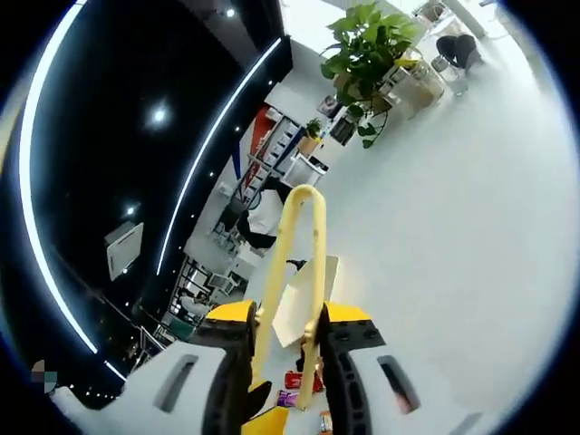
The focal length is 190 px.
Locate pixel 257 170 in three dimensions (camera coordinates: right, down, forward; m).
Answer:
(-0.792, -1.219, 4.961)

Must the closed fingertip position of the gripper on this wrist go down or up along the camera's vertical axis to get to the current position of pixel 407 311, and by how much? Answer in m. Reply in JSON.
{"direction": "down", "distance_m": 0.052}

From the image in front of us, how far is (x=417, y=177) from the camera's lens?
28.0 cm

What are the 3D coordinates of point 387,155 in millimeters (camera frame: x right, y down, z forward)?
(263, -161, 435)

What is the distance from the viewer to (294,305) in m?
0.414

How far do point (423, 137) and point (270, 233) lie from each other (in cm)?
102.9

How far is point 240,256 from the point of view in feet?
11.197

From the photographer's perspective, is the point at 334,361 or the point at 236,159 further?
the point at 236,159

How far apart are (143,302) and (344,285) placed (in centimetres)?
207.7

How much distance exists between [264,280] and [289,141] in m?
4.322

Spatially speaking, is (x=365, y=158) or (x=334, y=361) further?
(x=365, y=158)

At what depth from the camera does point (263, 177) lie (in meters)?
4.964

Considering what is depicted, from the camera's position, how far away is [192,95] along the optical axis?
236.5 centimetres

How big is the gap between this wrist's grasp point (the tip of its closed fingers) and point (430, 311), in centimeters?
14.2

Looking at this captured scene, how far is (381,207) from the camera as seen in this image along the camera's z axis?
0.342m

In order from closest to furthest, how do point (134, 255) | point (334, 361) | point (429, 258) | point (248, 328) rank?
point (334, 361)
point (248, 328)
point (429, 258)
point (134, 255)

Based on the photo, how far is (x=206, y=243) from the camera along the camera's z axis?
5.312 meters

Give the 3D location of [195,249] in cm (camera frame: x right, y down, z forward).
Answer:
(-280.5, 101.3, 527.4)

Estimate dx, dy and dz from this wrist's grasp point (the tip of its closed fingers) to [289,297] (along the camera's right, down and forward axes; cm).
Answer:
(-0.6, 14.1, 30.4)

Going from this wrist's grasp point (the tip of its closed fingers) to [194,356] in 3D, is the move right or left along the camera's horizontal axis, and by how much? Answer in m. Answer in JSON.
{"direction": "left", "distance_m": 0.044}

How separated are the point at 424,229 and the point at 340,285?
0.177 m

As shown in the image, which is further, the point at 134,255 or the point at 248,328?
the point at 134,255

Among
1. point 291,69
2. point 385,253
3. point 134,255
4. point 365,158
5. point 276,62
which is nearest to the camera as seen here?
point 385,253

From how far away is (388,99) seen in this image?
0.400 metres

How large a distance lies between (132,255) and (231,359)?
3.907m

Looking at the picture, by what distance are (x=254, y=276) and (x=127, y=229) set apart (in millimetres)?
2685

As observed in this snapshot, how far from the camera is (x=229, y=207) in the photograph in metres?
3.958
